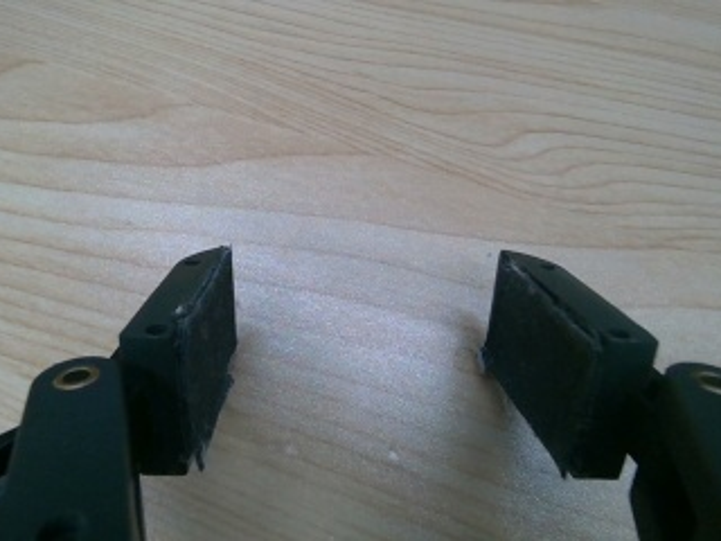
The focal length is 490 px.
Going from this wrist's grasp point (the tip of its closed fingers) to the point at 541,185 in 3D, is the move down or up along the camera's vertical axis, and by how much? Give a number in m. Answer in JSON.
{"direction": "up", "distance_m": 0.029}

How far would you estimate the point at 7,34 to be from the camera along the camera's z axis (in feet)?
0.495

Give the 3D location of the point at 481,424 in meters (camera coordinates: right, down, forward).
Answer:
(0.025, 0.032, 0.103)

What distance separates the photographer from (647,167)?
0.141 meters

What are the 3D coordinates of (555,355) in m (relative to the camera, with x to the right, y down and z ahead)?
(0.028, 0.012, 0.073)

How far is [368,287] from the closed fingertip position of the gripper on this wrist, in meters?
0.004

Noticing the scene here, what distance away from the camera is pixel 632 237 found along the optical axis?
129 mm

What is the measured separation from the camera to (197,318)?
7.2 cm

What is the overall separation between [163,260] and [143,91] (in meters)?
0.061

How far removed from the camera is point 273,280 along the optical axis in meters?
0.115

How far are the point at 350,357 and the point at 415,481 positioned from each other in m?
0.028

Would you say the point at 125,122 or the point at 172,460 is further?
the point at 125,122

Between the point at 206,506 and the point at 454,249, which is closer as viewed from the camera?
the point at 206,506

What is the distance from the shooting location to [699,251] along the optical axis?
0.421ft

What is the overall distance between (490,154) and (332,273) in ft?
0.191

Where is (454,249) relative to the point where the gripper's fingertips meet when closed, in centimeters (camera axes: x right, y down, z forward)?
(2.3, -1.2, 1.0)

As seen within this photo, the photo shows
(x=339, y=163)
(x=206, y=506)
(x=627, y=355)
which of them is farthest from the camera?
(x=339, y=163)

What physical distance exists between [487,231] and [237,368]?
0.070m

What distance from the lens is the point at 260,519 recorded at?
0.297 ft

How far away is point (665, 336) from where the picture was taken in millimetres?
116

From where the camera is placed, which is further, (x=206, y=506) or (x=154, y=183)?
(x=154, y=183)

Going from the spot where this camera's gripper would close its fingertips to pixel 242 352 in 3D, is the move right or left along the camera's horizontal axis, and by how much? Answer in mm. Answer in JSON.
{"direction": "left", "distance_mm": 26}

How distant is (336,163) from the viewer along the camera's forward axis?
0.438ft

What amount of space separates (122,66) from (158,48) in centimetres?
1.3

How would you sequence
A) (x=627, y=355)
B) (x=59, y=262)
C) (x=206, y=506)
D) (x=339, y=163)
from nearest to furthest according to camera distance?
1. (x=627, y=355)
2. (x=206, y=506)
3. (x=59, y=262)
4. (x=339, y=163)

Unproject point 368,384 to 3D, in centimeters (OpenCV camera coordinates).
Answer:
(0.2, 2.4, 10.5)

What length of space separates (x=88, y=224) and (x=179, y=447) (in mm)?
74
